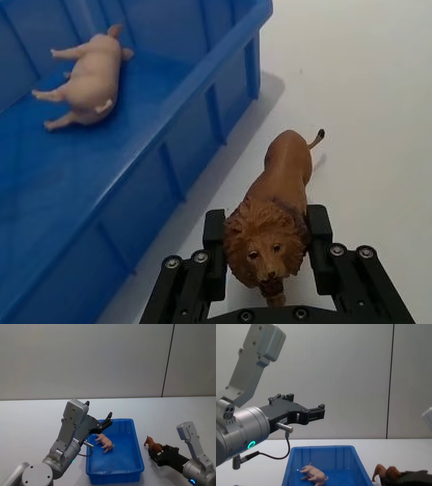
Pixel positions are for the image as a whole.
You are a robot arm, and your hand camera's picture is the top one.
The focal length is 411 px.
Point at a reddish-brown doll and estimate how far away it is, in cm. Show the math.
Pixel: (282, 173)
Edges: (235, 210), (304, 222)
Size in pixels = √((304 - 235)² + (222 - 210)²) = 70 px
True size ≈ 2.8 cm
Distance from the camera = focal length × true size / size in pixels = 411 × 2.8 / 70 = 16.4 cm
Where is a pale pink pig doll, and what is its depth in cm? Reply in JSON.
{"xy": [85, 76], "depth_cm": 27.2}
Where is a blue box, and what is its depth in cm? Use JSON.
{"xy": [165, 8], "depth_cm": 29.2}
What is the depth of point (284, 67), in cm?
31.7
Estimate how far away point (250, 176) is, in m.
0.246
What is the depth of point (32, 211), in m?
0.232
